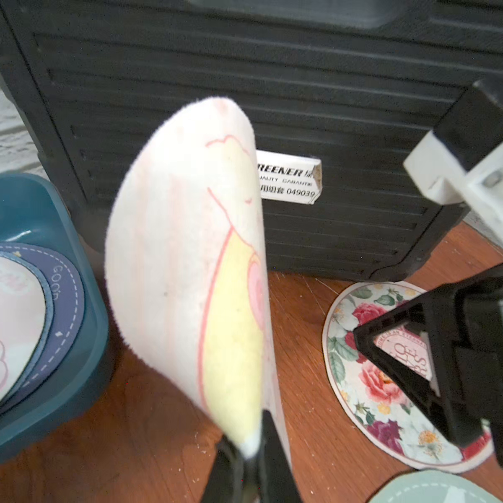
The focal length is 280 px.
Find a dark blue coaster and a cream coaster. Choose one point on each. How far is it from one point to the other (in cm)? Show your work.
Dark blue coaster: pixel (64, 296), depth ~ 28.4 cm
Cream coaster: pixel (178, 260), depth ~ 6.7 cm
Offset in the image plane ~ 17.5 cm
Depth offset = 28.4 - 6.7 = 21.7 cm
Straight-line distance = sqrt(offset in the image plane**2 + depth offset**2) = sqrt(17.5**2 + 21.7**2) = 27.9 cm
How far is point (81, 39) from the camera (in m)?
0.16
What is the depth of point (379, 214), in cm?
24.2
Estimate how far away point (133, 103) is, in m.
0.18
